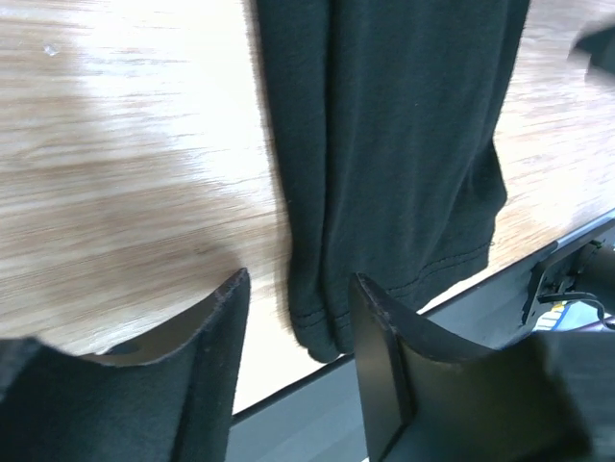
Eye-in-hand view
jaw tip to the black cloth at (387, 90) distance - 0.08 metres
